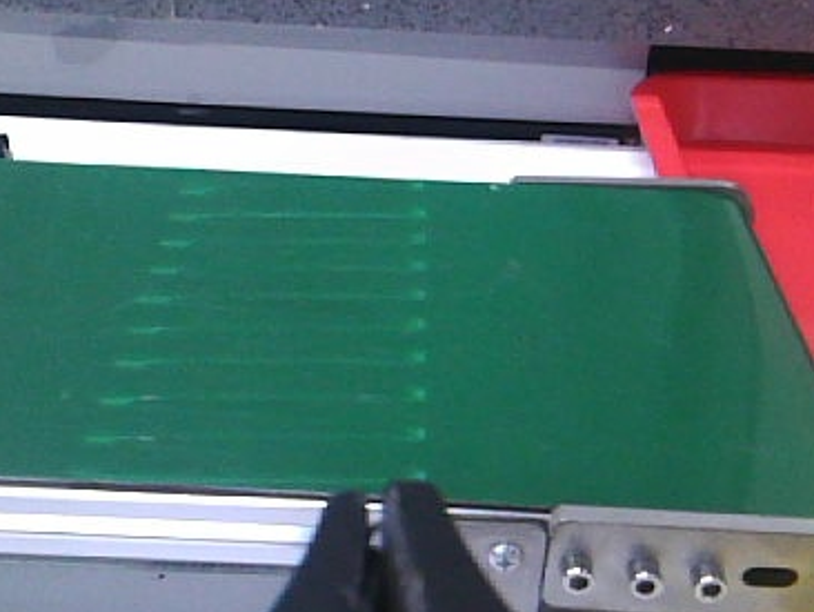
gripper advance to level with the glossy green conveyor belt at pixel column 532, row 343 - 7 in.
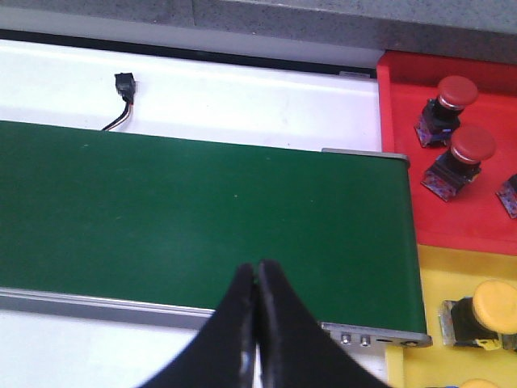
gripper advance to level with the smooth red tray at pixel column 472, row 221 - 10 in.
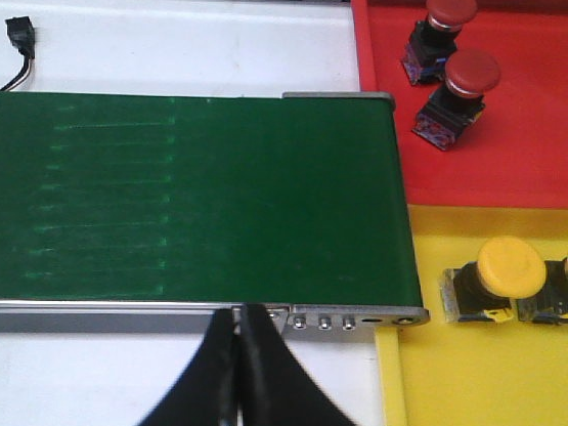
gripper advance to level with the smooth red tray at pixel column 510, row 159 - 12 in.
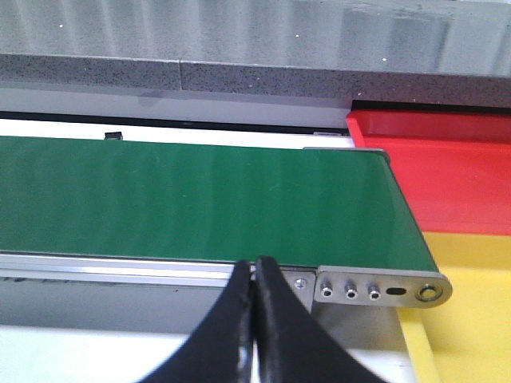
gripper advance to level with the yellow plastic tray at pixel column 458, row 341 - 5 in.
